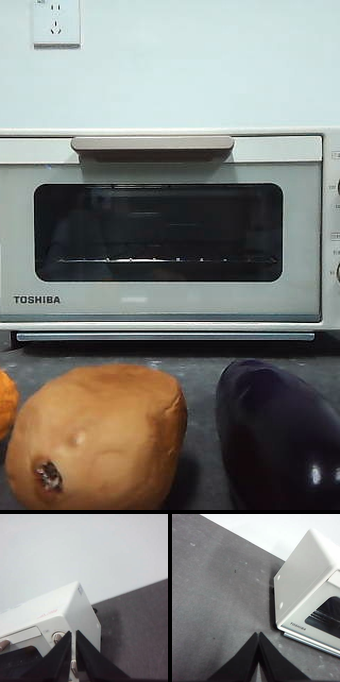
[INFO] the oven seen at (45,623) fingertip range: 7.5 inches
